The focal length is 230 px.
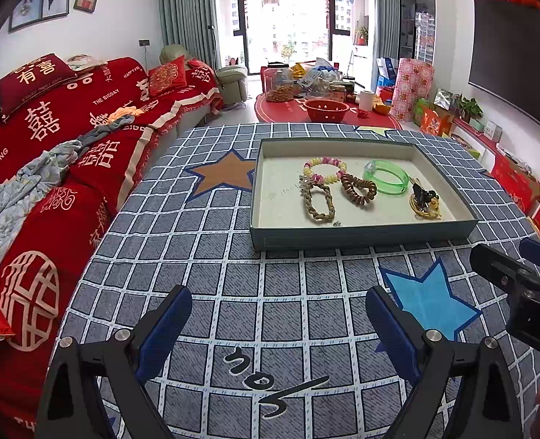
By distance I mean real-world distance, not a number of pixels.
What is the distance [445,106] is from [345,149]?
253.7 cm

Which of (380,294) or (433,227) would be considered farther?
(433,227)

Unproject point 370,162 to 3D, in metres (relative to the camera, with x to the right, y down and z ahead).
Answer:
(0.157, -0.090, 0.324)

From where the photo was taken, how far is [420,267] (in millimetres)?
203

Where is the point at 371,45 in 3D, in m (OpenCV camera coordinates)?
(1.469, -2.599, 2.383)

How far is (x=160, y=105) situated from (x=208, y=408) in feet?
5.408

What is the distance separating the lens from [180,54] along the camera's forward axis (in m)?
1.980

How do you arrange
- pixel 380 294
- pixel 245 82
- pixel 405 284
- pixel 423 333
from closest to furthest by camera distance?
pixel 423 333
pixel 380 294
pixel 405 284
pixel 245 82

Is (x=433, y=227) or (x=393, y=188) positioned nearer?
(x=433, y=227)

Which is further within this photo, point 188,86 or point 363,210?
point 188,86

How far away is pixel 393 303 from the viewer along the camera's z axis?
0.085m

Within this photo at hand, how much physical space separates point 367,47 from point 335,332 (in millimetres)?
4318

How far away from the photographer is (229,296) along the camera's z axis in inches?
7.91

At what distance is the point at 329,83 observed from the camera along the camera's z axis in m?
1.086

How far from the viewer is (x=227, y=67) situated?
2568 mm

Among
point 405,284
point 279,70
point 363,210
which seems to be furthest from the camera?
point 279,70

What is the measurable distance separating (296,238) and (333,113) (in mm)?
692

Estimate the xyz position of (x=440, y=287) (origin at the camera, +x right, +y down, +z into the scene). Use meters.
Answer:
(0.178, 0.071, 0.182)

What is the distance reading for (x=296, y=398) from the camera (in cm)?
13.0

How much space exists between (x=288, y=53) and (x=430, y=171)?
4.611 meters

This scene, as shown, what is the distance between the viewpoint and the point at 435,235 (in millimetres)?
216

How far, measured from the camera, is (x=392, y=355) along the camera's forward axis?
0.069 m

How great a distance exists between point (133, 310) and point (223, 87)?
2476mm
